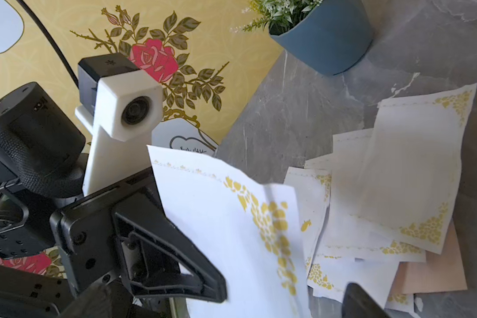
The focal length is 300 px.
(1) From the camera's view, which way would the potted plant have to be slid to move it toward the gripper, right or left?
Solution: left
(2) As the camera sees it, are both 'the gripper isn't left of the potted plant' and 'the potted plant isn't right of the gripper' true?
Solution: no
